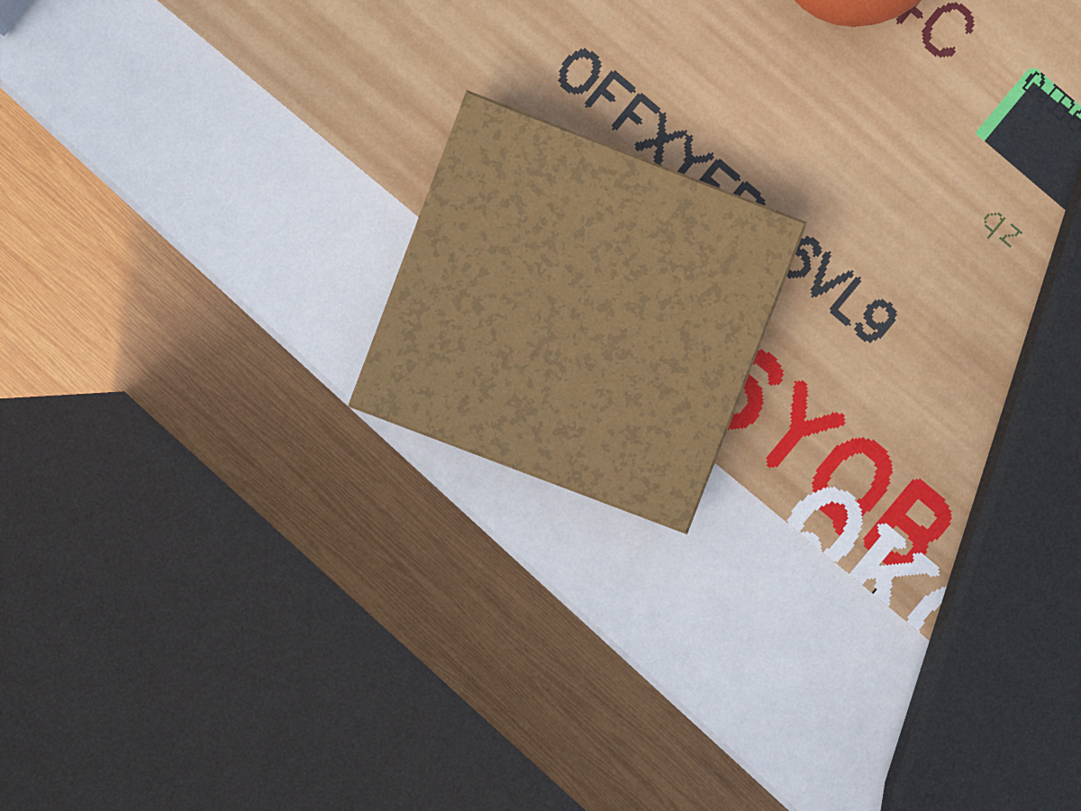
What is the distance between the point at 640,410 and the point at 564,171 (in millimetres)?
59

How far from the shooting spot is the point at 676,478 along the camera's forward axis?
26.0 centimetres

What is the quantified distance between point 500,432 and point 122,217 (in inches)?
38.04

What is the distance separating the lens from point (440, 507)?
1127 mm

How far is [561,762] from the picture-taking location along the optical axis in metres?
1.14

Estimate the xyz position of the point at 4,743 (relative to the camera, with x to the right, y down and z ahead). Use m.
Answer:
(-0.248, 0.156, 0.508)

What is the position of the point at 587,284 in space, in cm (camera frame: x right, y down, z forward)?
(1.1, -2.8, 25.8)

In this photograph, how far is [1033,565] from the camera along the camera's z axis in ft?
0.91

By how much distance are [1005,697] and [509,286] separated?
163 mm

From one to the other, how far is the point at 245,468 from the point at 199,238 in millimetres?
873

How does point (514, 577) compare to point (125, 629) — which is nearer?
point (125, 629)

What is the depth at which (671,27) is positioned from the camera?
11.08 inches

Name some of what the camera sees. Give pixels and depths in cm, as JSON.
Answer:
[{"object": "box", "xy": [576, 313], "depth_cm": 25.8}]

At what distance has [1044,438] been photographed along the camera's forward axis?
277mm

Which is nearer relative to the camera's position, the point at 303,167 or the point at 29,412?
the point at 303,167

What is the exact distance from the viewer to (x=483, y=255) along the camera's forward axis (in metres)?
0.26

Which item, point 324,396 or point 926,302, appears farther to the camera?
point 324,396

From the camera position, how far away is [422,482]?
112.6 centimetres
